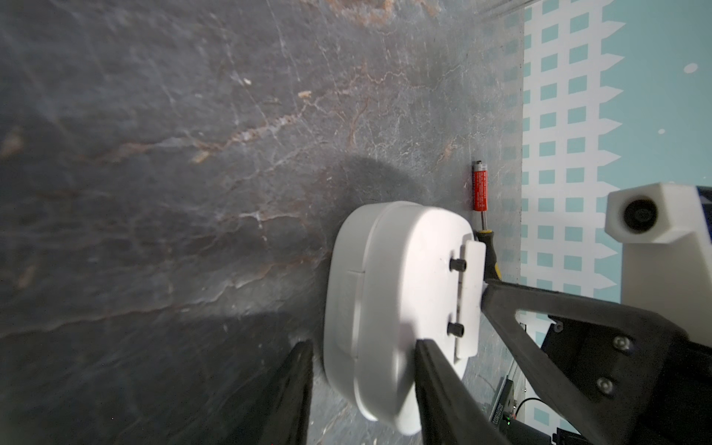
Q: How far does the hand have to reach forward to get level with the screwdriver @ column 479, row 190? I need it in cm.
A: The screwdriver @ column 479, row 190 is 18.9cm ahead.
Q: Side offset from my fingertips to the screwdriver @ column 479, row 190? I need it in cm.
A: Best guess: 13.0cm to the right.
